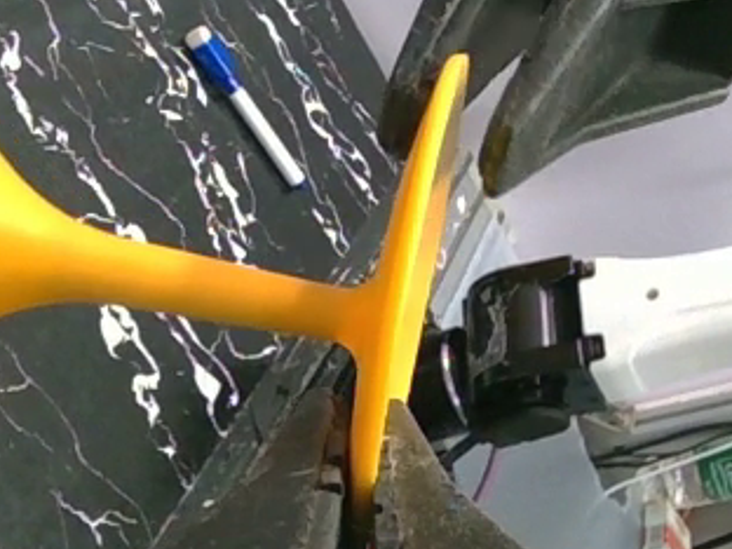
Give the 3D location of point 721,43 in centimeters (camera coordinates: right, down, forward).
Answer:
(6.8, -4.4, 19.2)

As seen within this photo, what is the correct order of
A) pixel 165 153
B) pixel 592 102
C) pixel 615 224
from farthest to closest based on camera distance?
pixel 615 224, pixel 165 153, pixel 592 102

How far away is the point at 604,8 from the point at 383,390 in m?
0.066

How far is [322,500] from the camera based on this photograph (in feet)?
0.326

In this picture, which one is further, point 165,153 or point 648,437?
point 648,437

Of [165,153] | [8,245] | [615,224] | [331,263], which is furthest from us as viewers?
[615,224]

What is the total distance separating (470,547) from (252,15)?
1.911 ft

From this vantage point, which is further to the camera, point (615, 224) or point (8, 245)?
point (615, 224)

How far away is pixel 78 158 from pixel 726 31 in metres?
0.342

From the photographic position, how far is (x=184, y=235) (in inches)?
20.31

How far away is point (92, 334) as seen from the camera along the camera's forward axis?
17.47 inches

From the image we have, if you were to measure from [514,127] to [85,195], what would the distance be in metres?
0.354

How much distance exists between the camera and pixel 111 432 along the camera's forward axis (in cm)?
43.5

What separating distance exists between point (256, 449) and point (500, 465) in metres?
0.275

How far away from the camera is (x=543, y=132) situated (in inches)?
6.06

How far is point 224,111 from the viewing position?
22.67 inches

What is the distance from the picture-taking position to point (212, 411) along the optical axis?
1.617 ft

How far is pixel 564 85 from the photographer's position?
151 millimetres

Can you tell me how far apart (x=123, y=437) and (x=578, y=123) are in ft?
1.049

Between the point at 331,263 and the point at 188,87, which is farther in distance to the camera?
the point at 331,263

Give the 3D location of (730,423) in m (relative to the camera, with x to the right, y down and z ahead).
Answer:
(0.310, 0.126, 0.855)

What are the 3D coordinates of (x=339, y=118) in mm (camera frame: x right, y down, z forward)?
(-18, -105, 689)

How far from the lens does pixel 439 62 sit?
0.146m
